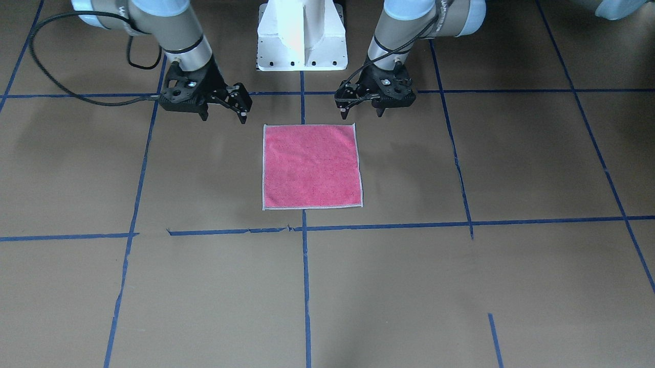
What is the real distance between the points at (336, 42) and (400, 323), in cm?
80.1
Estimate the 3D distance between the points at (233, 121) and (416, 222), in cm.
54.4
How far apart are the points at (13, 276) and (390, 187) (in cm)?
86.5
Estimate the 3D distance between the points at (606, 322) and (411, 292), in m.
0.432
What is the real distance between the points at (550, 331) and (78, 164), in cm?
116.9
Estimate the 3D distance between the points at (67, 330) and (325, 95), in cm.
81.2
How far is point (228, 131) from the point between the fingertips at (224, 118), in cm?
14.1
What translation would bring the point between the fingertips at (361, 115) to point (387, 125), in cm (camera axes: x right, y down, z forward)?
8.2, 0.4, 11.6
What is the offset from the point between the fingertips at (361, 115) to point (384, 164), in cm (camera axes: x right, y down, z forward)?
6.6, 11.5, 6.7
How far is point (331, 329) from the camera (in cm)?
74.9
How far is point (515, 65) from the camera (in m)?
1.071
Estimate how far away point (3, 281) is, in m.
0.756
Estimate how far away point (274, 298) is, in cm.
77.0
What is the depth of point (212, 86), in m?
0.668
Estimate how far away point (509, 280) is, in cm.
80.9
